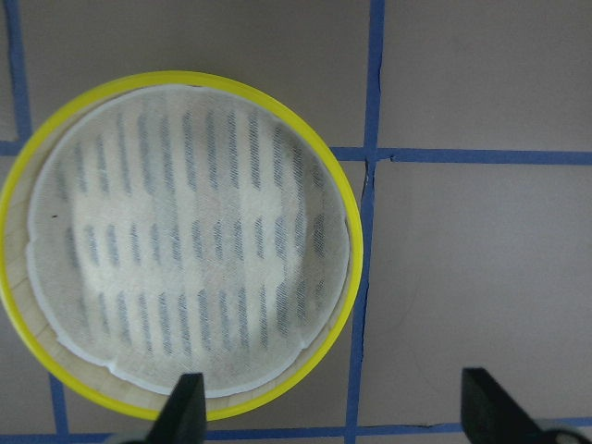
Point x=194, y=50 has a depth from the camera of 28.5 centimetres.
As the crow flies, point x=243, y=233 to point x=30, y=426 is 25.2 centimetres.
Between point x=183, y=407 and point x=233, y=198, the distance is 18.0 centimetres.
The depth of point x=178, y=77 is 24.0 centimetres.
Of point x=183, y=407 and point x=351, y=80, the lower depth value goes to point x=183, y=407.
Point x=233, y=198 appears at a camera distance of 28.8 centimetres.
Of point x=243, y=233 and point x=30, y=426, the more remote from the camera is point x=30, y=426.
